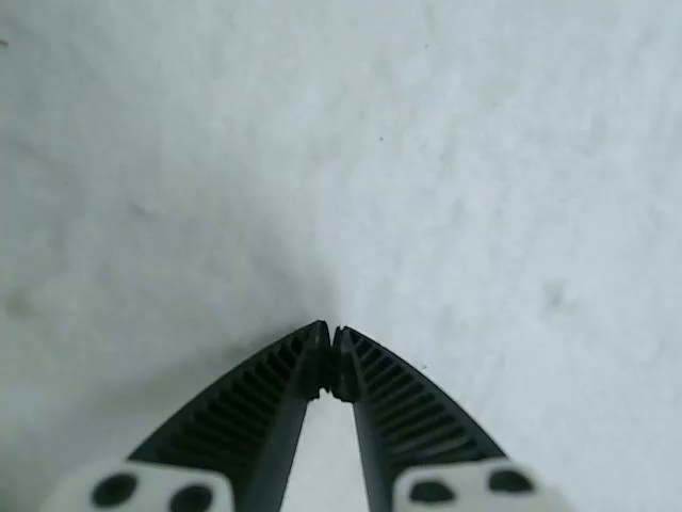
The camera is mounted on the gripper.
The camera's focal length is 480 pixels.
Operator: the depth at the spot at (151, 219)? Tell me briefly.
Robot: About 4.6 inches from the camera.
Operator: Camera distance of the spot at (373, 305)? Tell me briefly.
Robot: 5.2 inches from the camera.
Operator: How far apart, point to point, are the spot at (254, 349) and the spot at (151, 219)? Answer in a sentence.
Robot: That's roughly 1.6 inches.
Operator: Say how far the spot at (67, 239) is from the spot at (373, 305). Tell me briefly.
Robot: Roughly 3.1 inches in a straight line.
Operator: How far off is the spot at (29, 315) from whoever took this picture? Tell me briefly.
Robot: Roughly 4.5 inches.
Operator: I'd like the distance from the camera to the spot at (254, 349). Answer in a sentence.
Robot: It's 5.0 inches away.
